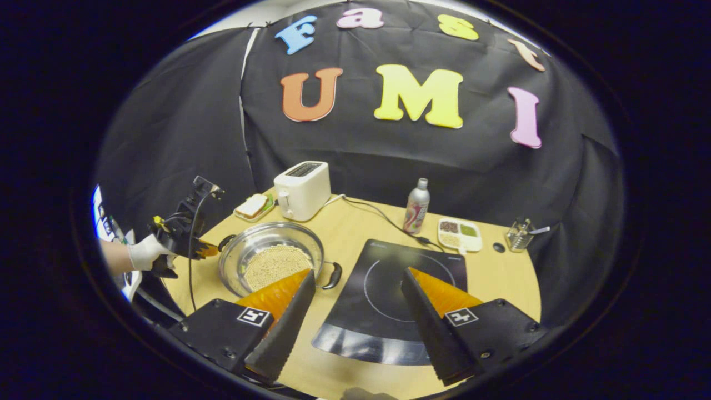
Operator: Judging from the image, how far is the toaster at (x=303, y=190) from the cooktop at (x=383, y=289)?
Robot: Looks like 41.0 cm.
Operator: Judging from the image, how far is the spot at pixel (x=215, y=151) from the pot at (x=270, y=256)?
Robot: Looks like 77.0 cm.
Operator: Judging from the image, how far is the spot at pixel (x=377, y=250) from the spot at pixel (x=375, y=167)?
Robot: Looks like 47.0 cm.
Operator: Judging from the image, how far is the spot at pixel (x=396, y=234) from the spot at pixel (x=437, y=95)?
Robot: Looks like 63.4 cm.
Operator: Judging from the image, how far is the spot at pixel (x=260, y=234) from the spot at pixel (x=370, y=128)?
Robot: Looks like 62.3 cm.
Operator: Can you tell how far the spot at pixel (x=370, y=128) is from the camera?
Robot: Roughly 70.2 cm.
